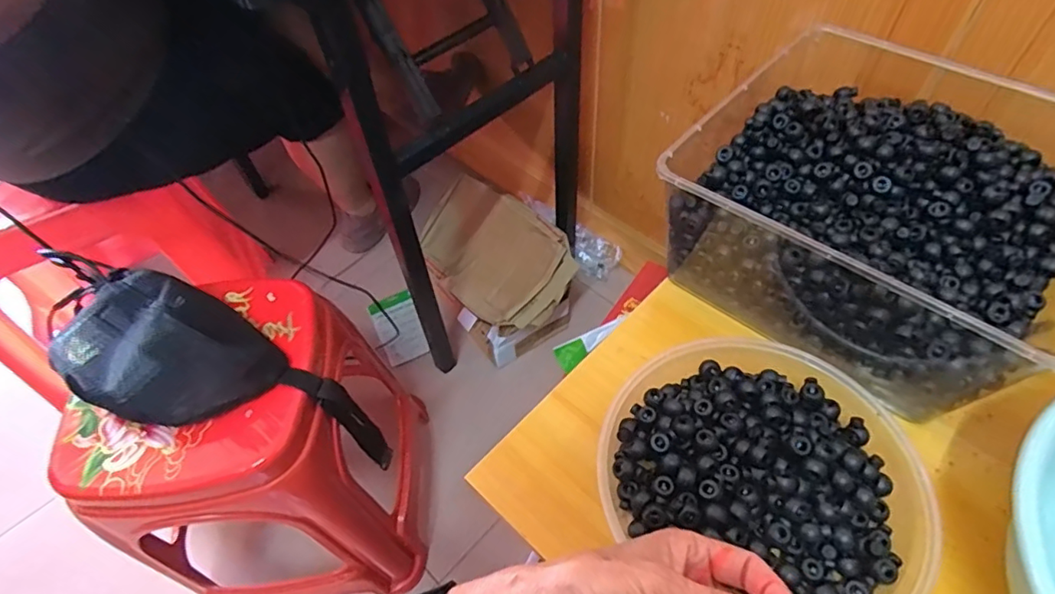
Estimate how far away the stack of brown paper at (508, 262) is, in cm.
103.8
